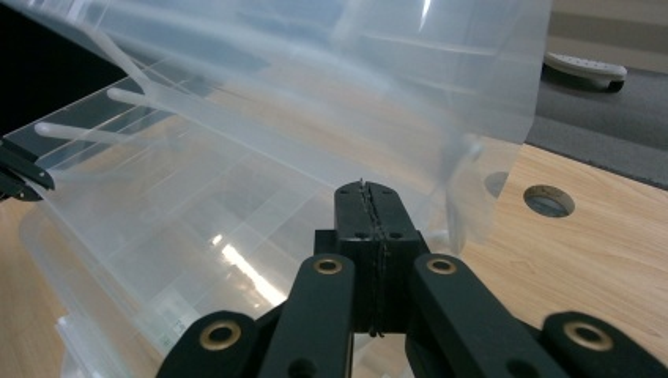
How far back from the surface at 538,257 is the surface at 608,167 along the optical axis? Use centimetres. Roughly is fine. Tell me briefly.
Roughly 90 cm.
between the surface at 572,37 and the surface at 574,271 which is further from camera
Tell me briefly.
Probably the surface at 572,37.
checking depth order, the surface at 601,74 or the surface at 574,273 nearer the camera? Tell me briefly.
The closer one is the surface at 574,273.
Where along the depth axis is the surface at 618,191, counting from the camera? Use centimetres. Roughly is fine. Tell me briefly.
It's about 37 cm away.
Based on this photo, what's the distance between the surface at 574,271 and the surface at 618,191? Use centimetres. Roughly is fine. Tell me briefly.
It's about 13 cm.
